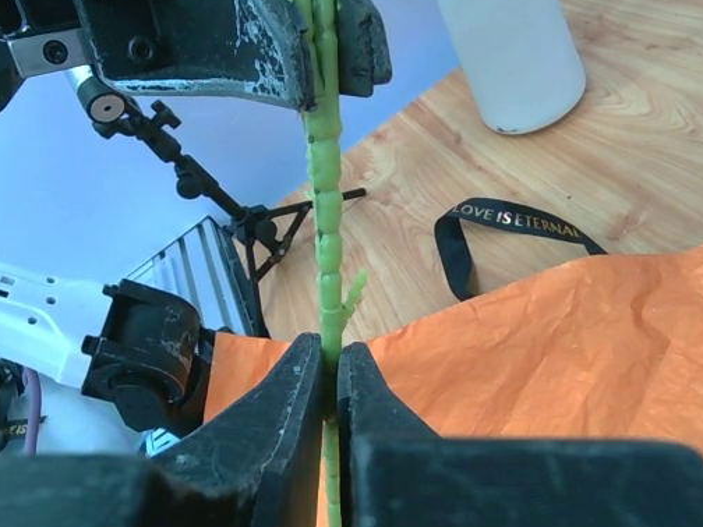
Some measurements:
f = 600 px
### If I'm looking through this camera, how far away is the spot at pixel (155, 84)?
13.9 centimetres

### Check whether the distance from the camera to the spot at pixel (242, 13) exceeds 8 centimetres. Reply YES or NO.
YES

### i need the depth for the spot at pixel (353, 367)
11.7 centimetres

### Estimate depth: the spot at pixel (448, 20).
50.0 centimetres

### If I'm looking through this camera, how far away is the spot at pixel (116, 350)?
39.6 centimetres

### I need the actual distance from the spot at pixel (155, 84) to the spot at pixel (116, 350), not the on-screen one.
29.7 centimetres

### Looking at this photo, what's the depth of the spot at pixel (184, 293)?
67.4 centimetres

